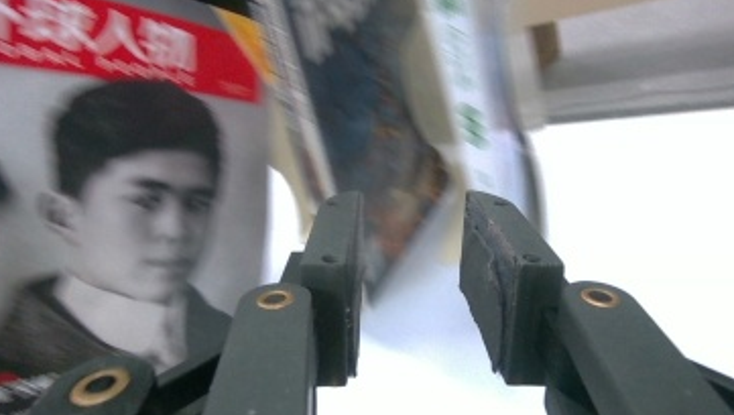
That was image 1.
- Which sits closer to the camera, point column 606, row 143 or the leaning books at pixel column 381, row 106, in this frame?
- The leaning books at pixel column 381, row 106.
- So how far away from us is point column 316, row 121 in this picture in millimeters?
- 234 mm.
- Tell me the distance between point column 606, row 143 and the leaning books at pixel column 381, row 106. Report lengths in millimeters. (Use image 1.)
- 221 mm.
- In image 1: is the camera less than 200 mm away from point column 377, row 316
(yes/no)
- No.
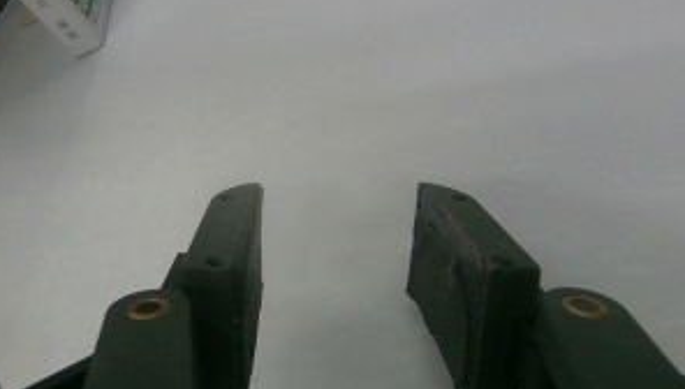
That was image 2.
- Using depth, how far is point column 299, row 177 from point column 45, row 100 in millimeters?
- 151 mm.
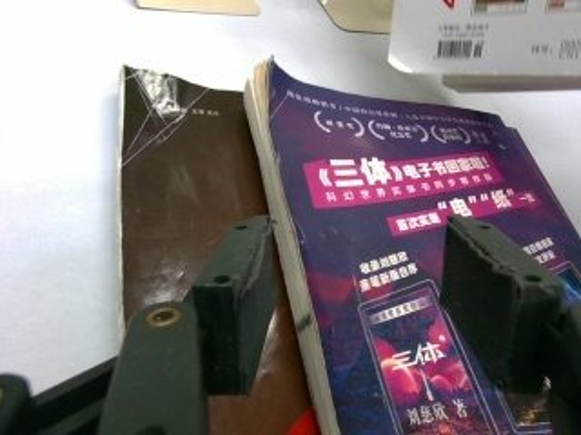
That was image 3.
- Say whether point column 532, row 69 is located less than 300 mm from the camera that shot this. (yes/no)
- Yes.
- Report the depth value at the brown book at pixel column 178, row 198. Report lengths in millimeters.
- 175 mm.
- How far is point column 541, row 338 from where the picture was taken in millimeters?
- 68 mm.
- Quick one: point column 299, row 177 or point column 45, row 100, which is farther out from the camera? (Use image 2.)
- Point column 45, row 100.
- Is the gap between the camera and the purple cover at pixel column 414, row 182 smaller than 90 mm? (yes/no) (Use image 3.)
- No.
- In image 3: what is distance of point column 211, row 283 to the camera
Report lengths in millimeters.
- 71 mm.
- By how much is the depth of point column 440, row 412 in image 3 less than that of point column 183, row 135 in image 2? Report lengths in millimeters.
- 41 mm.
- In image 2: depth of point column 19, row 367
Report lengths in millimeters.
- 151 mm.
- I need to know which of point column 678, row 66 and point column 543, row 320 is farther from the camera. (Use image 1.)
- Point column 678, row 66.
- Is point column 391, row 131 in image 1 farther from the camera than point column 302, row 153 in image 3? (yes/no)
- Yes.
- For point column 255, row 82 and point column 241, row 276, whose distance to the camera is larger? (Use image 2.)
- Point column 255, row 82.
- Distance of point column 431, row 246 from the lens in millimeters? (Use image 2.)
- 90 mm.
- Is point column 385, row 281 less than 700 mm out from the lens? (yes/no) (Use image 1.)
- Yes.
